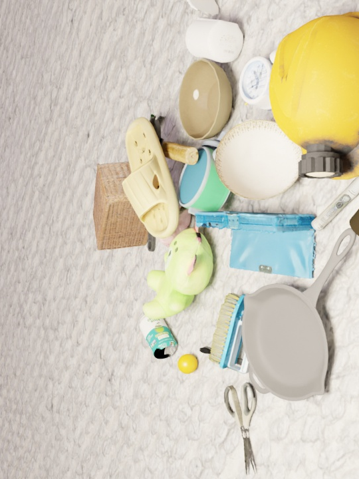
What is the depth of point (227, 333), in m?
1.069
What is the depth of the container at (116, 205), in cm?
135.6
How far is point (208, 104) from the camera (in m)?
1.157
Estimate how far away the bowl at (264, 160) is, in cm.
102.9
